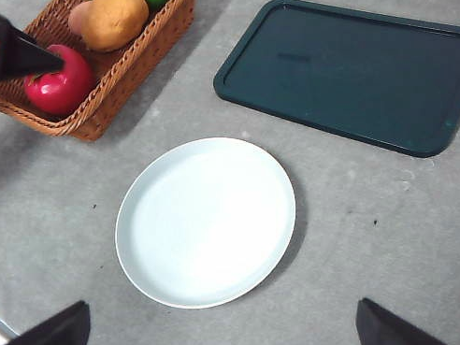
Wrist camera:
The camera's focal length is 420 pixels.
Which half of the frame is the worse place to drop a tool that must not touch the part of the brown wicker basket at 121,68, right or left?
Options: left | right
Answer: left
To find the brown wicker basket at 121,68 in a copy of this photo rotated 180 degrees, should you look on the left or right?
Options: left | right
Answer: right
